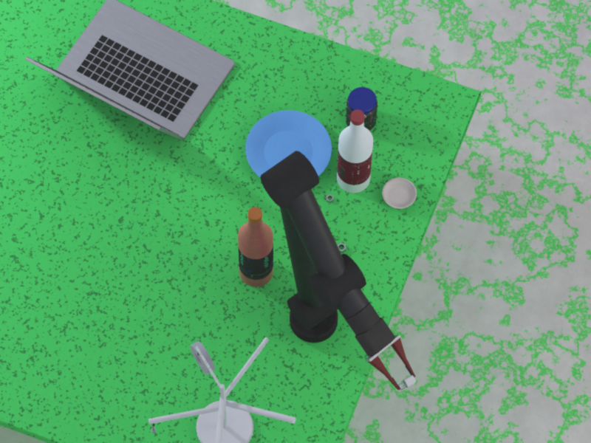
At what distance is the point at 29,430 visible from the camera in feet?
16.171

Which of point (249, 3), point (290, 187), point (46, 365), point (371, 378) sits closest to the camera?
point (290, 187)

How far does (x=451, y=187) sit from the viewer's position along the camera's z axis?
19.572ft

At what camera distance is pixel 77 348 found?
197.26 inches

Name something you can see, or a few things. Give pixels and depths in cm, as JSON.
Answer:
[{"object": "plate", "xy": [286, 139], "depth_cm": 522.9}, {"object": "laptop", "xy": [144, 69], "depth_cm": 529.6}]

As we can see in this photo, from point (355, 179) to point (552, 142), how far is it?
1066 mm

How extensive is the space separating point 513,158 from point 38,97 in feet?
4.523

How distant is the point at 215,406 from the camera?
4810mm

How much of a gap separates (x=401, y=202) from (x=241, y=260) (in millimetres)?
419

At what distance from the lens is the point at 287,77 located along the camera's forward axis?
530.3 cm

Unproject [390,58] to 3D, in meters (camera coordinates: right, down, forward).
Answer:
(0.254, -0.437, 6.129)

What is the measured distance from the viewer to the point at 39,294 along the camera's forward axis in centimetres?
506.5

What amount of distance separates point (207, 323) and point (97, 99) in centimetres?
62.0

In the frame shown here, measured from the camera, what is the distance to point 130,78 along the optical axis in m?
5.285

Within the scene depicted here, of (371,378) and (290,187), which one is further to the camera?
(371,378)

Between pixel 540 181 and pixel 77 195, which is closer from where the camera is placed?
pixel 77 195

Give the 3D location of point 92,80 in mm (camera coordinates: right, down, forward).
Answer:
(-468, -327, 5283)

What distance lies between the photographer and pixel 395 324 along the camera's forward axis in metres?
5.799
